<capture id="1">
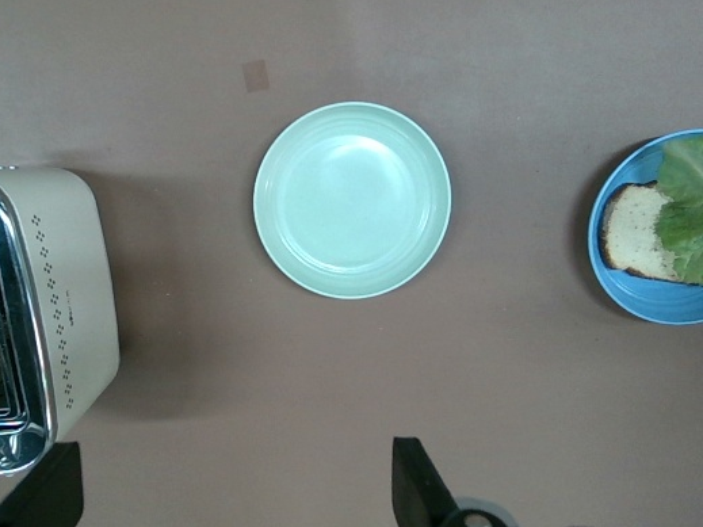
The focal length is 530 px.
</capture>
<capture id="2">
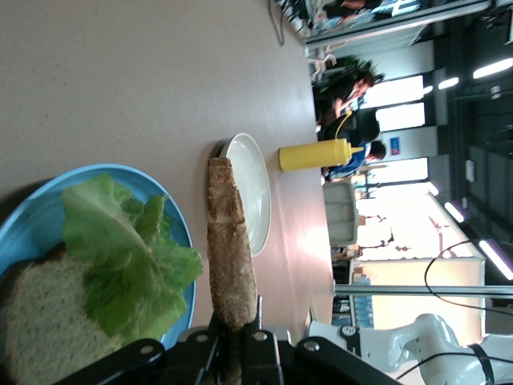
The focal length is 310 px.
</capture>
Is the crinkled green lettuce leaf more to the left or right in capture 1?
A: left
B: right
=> B: right
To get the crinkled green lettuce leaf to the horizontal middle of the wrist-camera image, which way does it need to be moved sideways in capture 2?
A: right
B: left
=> A: right
